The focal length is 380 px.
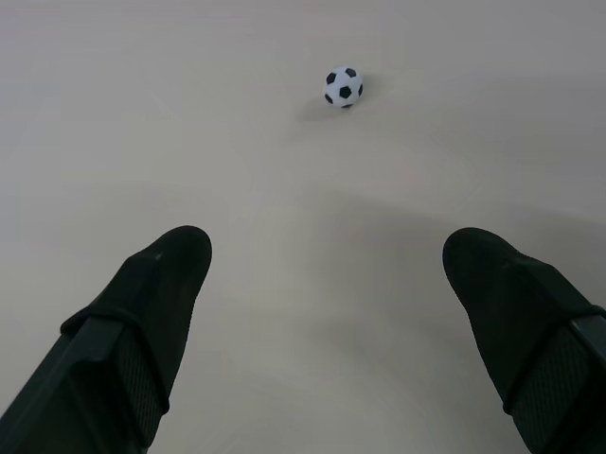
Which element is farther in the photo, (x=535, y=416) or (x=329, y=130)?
(x=329, y=130)

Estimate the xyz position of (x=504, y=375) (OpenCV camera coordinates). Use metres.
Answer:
(0.041, 0.030, 0.076)

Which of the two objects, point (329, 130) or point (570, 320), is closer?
point (570, 320)

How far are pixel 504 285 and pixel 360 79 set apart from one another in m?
0.194

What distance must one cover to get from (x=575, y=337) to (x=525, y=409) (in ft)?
0.064

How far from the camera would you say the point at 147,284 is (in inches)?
2.73

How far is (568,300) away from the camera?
0.066 metres

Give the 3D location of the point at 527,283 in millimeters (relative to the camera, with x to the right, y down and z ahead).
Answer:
(43, 11, 71)

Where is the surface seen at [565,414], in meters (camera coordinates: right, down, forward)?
(0.044, 0.031, 0.062)

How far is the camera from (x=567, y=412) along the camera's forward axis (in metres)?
0.061

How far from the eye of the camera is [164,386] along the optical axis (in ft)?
0.233

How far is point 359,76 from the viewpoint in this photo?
241 millimetres

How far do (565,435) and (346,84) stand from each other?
0.719ft

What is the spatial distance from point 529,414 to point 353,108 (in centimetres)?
20.4

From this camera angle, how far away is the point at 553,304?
0.215 ft

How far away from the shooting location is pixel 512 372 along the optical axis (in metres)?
0.073

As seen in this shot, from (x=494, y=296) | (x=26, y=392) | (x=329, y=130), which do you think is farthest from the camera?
(x=329, y=130)

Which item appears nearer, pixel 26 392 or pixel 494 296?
pixel 26 392

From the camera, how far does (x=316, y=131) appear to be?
0.237 meters

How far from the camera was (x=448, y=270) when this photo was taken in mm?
103

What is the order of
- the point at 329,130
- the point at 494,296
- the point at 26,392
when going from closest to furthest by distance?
the point at 26,392
the point at 494,296
the point at 329,130
